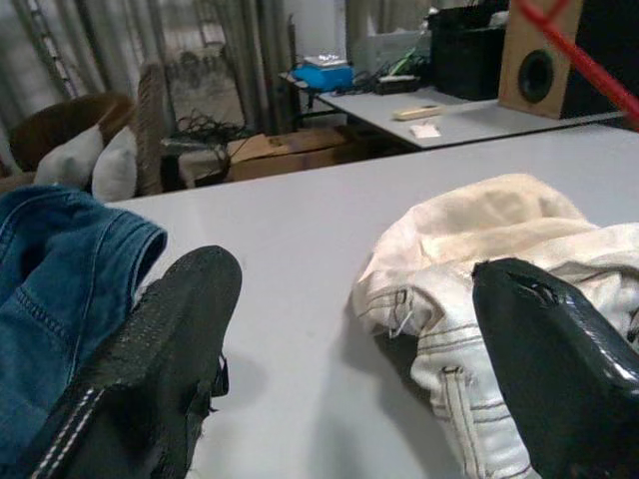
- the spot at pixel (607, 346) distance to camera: 63 mm
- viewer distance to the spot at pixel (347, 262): 426 mm
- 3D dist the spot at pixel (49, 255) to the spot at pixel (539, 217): 420 mm
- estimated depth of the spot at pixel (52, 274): 274 mm
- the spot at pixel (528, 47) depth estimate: 889 mm
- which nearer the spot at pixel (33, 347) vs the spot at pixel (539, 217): the spot at pixel (33, 347)
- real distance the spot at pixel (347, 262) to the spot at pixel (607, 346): 363 mm
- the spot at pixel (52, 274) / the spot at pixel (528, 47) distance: 997 mm
